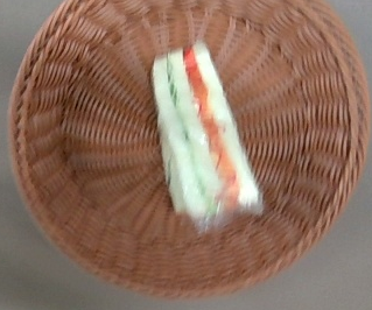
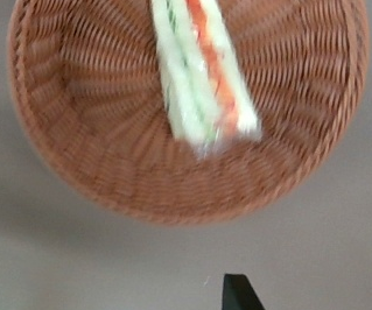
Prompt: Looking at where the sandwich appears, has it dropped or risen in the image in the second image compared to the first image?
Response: Risen.

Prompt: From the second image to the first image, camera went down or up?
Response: Up.

